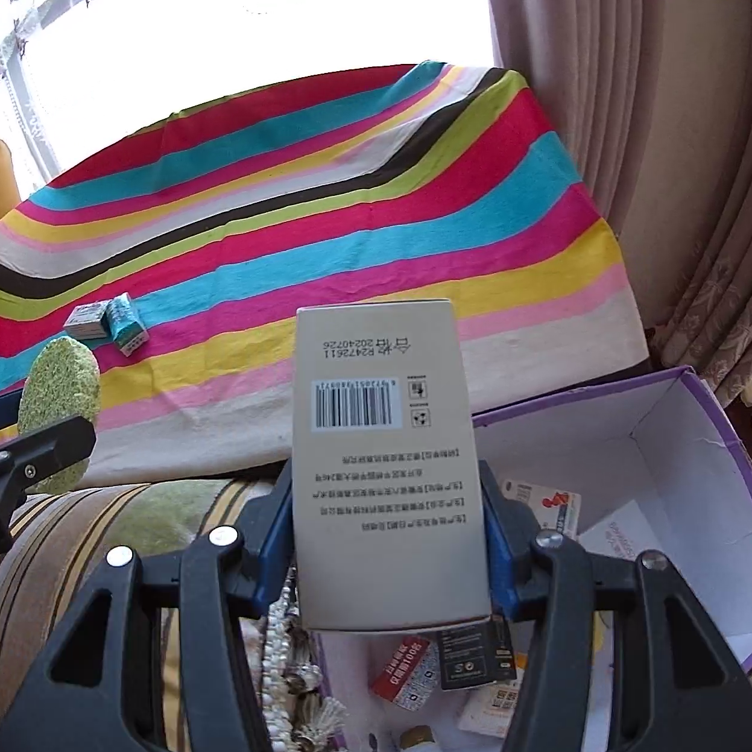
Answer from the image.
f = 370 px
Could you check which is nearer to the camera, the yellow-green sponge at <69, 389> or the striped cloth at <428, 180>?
yellow-green sponge

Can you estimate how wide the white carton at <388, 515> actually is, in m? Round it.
0.05

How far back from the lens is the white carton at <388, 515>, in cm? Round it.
9

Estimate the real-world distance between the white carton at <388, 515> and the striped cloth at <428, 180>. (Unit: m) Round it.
0.41

